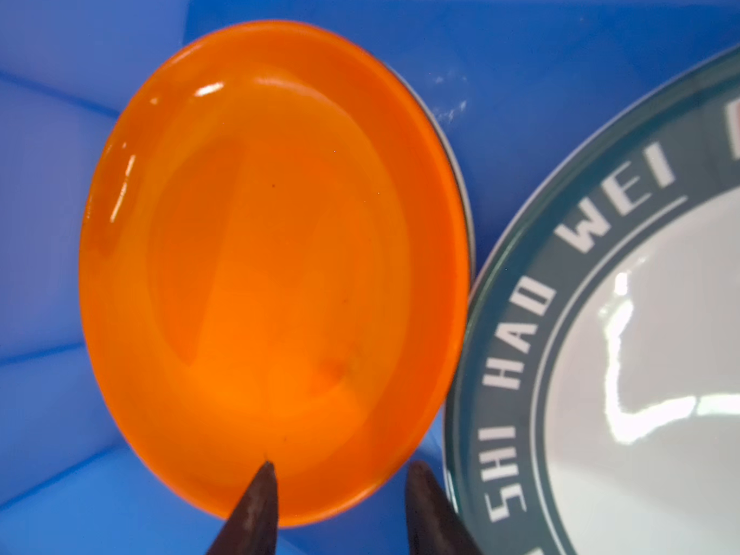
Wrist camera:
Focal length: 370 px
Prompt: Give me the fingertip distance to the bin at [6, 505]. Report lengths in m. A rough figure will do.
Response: 0.15m

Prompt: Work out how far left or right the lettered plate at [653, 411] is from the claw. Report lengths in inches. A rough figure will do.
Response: right by 3in

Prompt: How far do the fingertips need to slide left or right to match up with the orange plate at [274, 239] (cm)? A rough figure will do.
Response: left by 2cm

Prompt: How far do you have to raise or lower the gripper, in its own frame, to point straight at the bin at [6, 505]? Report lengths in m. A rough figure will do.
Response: down by 0.06m

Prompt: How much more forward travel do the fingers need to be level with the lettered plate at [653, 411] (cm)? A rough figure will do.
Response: 1cm

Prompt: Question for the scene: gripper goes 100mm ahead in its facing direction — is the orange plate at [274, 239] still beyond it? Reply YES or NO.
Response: NO

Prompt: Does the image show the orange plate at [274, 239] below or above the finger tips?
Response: above

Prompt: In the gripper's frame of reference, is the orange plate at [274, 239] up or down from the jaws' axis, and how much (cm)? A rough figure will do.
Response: up by 4cm

